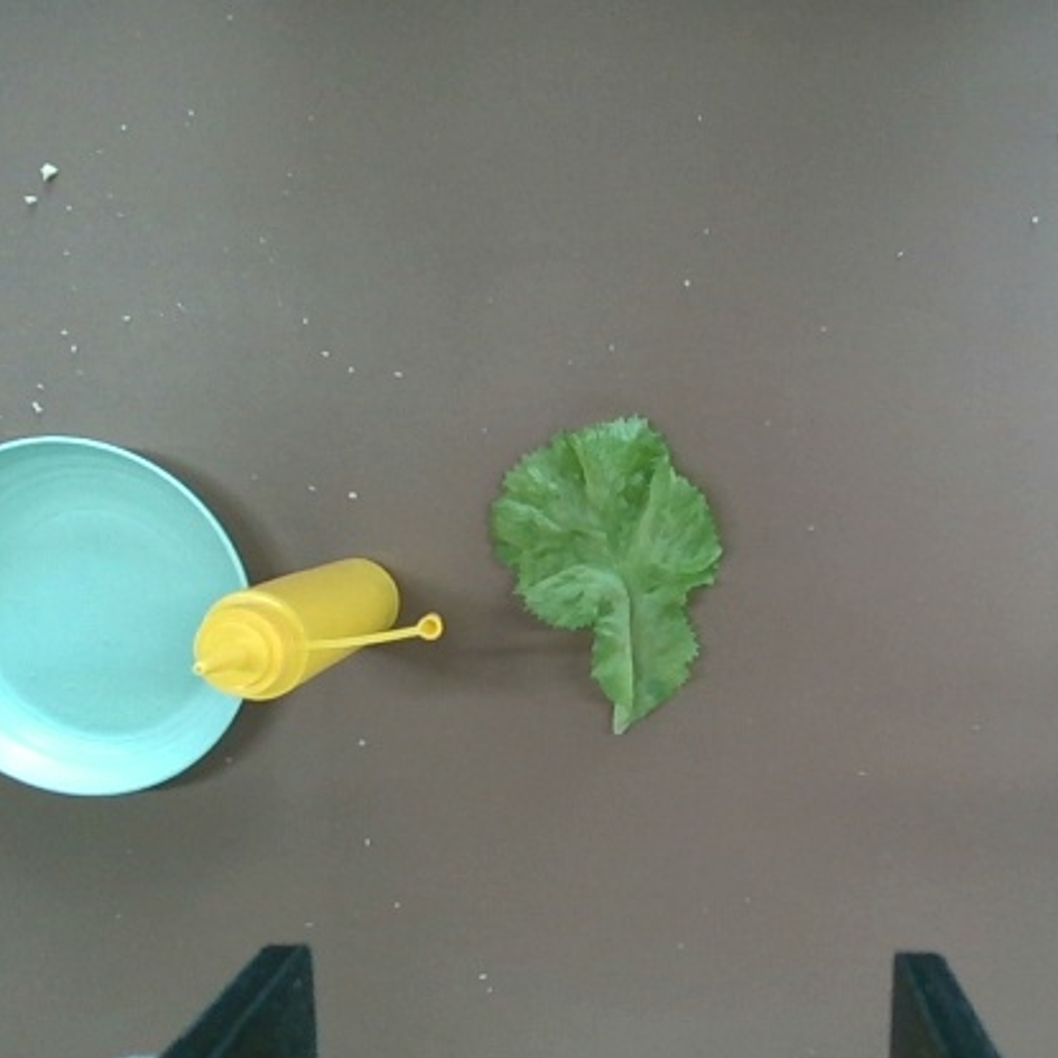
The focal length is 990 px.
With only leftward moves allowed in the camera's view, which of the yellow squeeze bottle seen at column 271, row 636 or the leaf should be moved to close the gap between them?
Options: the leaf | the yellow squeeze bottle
the leaf
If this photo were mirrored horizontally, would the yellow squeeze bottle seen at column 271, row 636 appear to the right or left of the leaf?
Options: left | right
right
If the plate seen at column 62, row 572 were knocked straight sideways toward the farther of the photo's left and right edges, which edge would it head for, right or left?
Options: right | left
right
